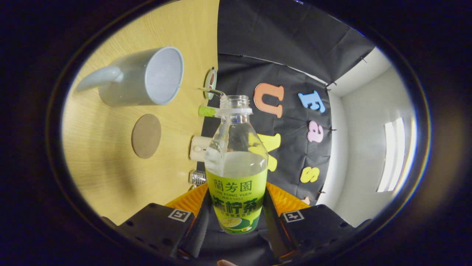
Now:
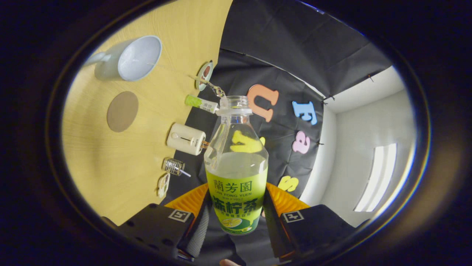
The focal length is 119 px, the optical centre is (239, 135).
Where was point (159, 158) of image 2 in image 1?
[185, 173]
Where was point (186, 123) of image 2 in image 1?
[202, 134]
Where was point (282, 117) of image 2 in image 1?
[292, 110]
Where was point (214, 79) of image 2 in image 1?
[219, 86]
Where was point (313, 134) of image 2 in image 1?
[324, 121]
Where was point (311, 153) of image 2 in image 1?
[326, 140]
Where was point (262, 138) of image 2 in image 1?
[277, 134]
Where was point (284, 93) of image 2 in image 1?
[289, 87]
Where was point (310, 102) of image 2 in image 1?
[315, 91]
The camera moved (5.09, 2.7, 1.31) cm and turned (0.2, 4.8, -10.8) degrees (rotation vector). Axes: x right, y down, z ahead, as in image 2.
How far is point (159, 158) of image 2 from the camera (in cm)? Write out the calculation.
In image 1: (185, 173)
Lens distortion: too large to triangulate
Depth ≈ 45.0 cm
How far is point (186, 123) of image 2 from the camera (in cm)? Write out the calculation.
In image 1: (202, 134)
Lens distortion: small
With the camera's turn undone = (202, 134) rotated by (-0.2, -4.8, 10.8) degrees = (192, 126)
Disparity in x = 192 - 186 = 6 px, too small to triangulate
Depth ≈ 76.4 cm
